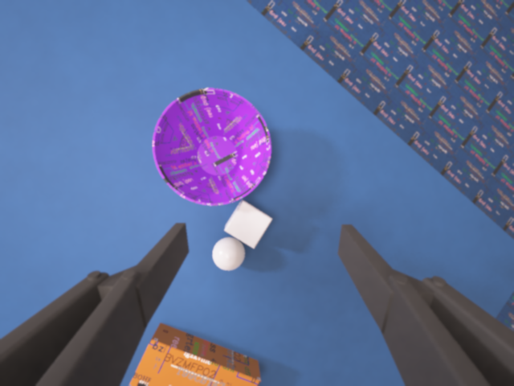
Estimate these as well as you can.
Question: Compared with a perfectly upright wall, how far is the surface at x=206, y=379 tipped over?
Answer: 90 degrees.

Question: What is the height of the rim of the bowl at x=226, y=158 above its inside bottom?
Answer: 6 centimeters.

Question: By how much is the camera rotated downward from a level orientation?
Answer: 84 degrees.

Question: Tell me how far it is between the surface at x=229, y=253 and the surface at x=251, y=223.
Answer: 4 centimeters.

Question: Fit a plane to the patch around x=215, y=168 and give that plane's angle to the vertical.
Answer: 90 degrees.

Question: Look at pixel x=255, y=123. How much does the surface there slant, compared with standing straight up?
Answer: 25 degrees.

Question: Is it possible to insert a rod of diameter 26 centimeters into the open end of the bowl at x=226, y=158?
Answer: No.

